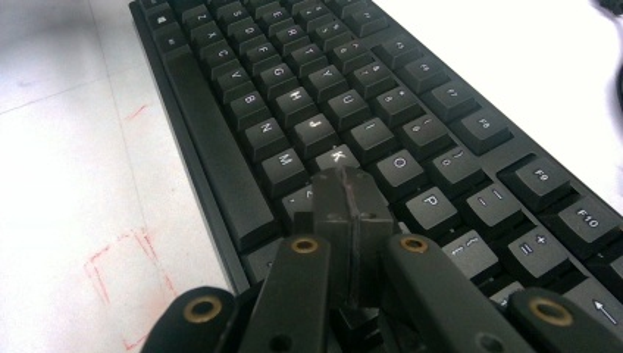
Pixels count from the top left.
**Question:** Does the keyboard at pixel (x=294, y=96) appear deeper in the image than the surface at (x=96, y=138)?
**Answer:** no

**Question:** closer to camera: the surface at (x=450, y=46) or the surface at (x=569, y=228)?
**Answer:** the surface at (x=569, y=228)

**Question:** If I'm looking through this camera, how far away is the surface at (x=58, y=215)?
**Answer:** 14.4 centimeters

